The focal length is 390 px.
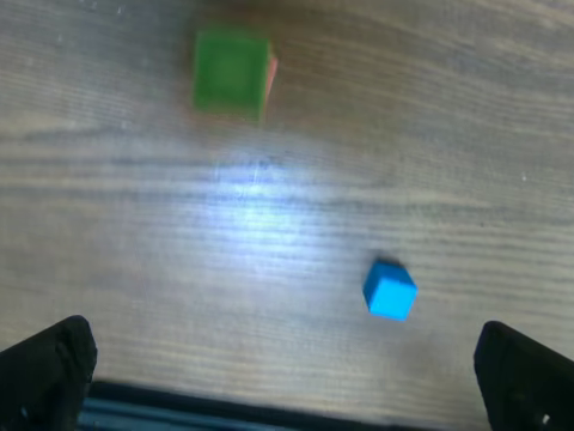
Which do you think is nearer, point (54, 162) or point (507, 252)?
point (54, 162)

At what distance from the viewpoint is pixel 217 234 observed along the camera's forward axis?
0.271m

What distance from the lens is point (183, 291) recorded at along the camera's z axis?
286 millimetres

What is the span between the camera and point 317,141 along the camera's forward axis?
0.823ft

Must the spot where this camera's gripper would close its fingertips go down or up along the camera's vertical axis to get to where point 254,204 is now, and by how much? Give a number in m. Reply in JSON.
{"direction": "up", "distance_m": 0.039}

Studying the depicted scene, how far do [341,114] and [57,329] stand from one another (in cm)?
20.1

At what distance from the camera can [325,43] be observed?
23.2 cm

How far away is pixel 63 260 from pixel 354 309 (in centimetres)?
21.4

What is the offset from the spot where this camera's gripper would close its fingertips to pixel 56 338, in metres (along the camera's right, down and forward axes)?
(-0.050, -0.005, -0.015)

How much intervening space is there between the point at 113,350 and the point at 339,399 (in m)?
0.185

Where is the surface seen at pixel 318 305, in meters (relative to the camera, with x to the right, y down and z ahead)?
(0.024, 0.067, 0.291)

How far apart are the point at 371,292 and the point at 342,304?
0.105ft

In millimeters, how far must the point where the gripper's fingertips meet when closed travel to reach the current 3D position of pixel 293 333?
208

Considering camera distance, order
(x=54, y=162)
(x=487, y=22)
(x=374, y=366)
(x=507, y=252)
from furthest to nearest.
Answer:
1. (x=374, y=366)
2. (x=507, y=252)
3. (x=54, y=162)
4. (x=487, y=22)

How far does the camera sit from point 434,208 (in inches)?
10.51

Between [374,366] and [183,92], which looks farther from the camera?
[374,366]

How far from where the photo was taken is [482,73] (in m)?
0.239

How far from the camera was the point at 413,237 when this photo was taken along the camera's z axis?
27.4 cm

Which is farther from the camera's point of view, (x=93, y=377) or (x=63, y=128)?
(x=93, y=377)

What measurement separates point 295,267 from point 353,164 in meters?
0.083

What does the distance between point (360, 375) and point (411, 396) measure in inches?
1.95

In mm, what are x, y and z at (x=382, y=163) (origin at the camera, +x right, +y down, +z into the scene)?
(62, -34, 256)

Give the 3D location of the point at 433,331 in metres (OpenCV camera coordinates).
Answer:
(0.112, 0.089, 0.299)

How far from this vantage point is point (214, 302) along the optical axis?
0.288 metres

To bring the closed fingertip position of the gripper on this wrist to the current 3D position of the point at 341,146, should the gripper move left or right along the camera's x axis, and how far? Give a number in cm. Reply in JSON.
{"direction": "right", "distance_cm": 3.6}

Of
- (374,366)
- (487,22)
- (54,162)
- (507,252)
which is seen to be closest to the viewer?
(487,22)

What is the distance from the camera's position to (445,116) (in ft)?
0.810
